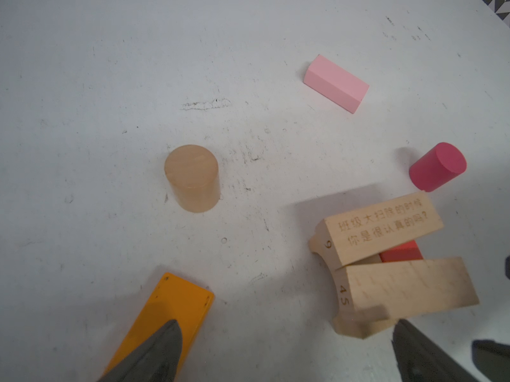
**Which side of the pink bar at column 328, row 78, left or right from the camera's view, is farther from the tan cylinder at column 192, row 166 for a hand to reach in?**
Right.

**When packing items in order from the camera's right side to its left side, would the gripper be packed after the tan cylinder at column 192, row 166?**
No.

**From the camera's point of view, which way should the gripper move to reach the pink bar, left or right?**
Right.

